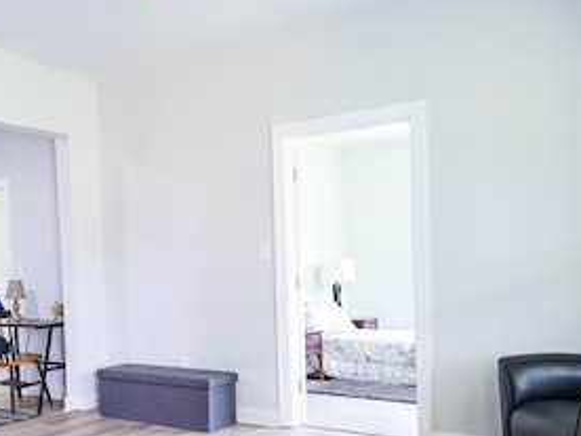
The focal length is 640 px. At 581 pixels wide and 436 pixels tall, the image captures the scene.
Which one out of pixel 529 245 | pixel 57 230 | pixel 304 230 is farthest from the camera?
pixel 304 230

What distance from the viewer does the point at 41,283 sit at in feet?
19.5

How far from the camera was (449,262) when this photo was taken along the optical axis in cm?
419

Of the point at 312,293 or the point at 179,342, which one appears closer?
the point at 179,342

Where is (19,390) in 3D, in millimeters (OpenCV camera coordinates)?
(-2490, 1585, 5451)

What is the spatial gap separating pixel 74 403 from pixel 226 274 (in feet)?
5.86

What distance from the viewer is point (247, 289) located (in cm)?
487

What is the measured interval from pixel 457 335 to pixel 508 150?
1.13 meters

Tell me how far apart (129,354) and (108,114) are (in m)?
2.12

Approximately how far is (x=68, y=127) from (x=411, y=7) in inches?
110

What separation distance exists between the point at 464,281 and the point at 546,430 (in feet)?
4.01

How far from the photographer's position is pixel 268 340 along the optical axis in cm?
477

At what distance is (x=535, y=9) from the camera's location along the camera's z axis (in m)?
4.09

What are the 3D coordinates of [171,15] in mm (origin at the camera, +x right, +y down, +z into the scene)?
(-801, -1308, 4305)

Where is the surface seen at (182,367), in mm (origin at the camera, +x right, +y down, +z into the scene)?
(-891, 1227, 5090)

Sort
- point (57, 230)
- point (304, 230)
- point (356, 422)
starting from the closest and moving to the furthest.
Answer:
point (356, 422) → point (57, 230) → point (304, 230)

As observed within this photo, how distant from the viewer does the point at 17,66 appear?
15.9 feet

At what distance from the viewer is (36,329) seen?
5.79 m

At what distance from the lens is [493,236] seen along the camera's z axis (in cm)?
410

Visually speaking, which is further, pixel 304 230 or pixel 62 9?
pixel 304 230

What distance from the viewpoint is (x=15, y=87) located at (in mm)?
4818

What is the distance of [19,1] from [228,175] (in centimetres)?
192

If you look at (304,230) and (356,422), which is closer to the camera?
(356,422)
